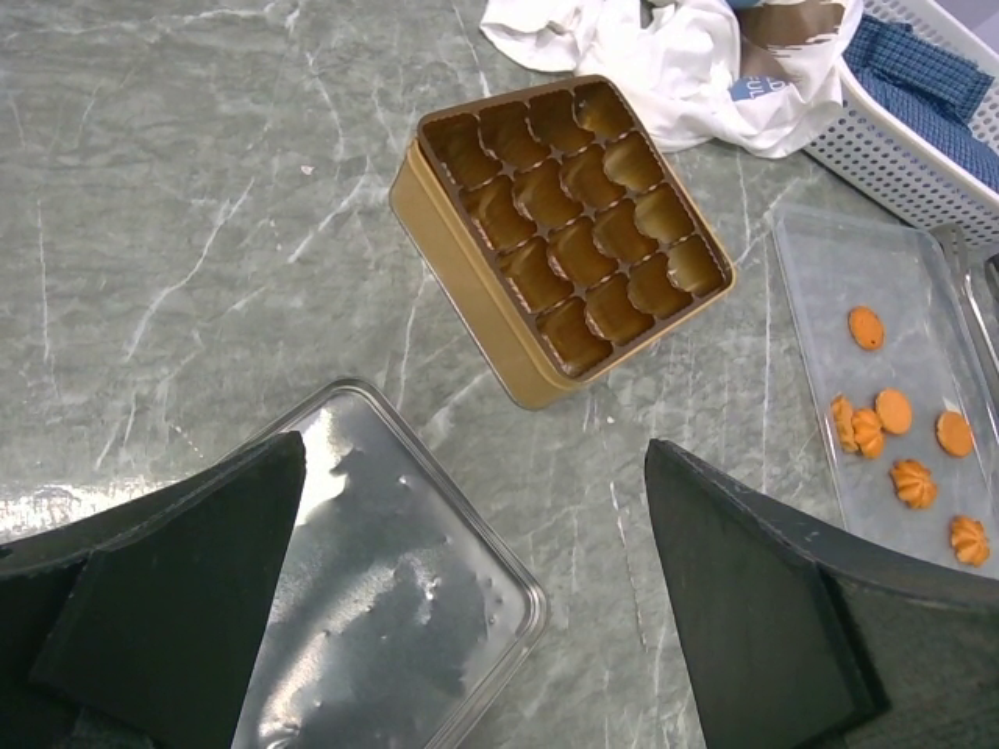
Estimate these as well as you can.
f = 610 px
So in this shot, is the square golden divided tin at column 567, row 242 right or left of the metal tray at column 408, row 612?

right

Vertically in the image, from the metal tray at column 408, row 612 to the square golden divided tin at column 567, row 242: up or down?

up

